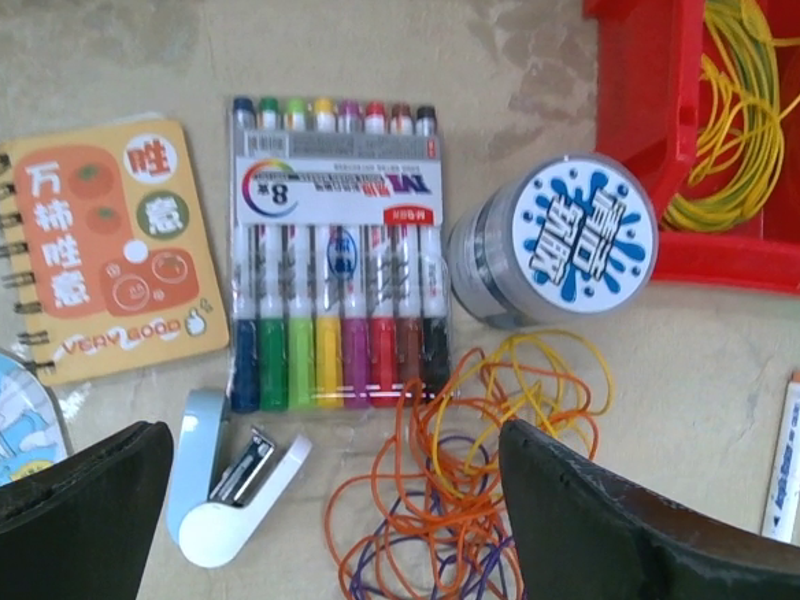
Measured end to end, the marker pack seen at column 336, row 181 is approximately 14.2 cm.
The distance separating the orange notebook seen at column 91, row 195 and the marker pack seen at column 336, row 181 is roughly 10.5 cm.
The marker pack seen at column 336, row 181 has a width of 9.4 cm.
The orange notebook seen at column 91, row 195 measures 7.9 cm across.
